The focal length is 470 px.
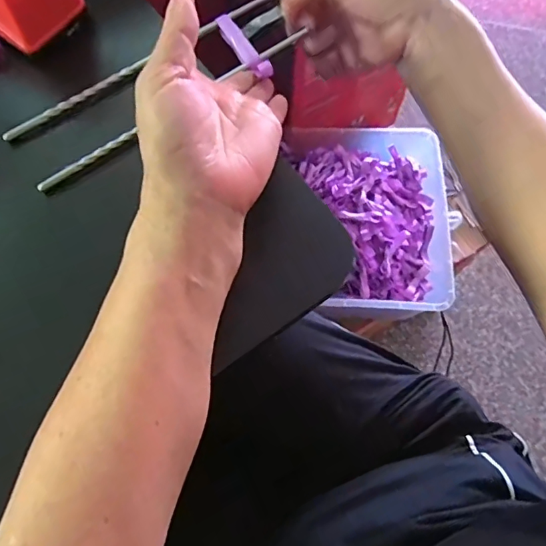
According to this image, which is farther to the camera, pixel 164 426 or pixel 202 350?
pixel 202 350

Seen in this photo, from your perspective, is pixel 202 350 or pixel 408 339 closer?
pixel 202 350

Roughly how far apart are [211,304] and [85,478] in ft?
0.322

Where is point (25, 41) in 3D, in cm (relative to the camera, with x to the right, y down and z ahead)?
(-17.8, -16.6, 34.4)

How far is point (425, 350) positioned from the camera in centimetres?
103.7

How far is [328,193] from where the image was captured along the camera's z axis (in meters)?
0.699

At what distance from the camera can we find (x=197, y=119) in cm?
24.1

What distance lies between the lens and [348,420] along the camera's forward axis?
44.7 centimetres

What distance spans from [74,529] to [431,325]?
94.4 centimetres

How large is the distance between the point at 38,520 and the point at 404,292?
575 millimetres

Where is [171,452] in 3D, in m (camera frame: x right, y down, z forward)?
(-0.049, 0.087, 0.229)

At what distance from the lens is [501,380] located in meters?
1.022

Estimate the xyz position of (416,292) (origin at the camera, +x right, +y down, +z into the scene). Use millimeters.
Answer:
(211, 29, 693)

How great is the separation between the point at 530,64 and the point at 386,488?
54.37 inches

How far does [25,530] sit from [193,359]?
3.94 inches

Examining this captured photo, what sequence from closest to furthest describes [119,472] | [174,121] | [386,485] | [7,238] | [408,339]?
1. [119,472]
2. [174,121]
3. [7,238]
4. [386,485]
5. [408,339]

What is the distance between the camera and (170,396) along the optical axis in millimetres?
228

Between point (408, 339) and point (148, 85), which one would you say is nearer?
point (148, 85)

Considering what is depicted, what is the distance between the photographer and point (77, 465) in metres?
0.211

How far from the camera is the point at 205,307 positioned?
24.7cm

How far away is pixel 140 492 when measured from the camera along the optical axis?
8.43 inches

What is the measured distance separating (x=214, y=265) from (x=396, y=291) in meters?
0.492

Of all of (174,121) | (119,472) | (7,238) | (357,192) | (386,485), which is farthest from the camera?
(357,192)
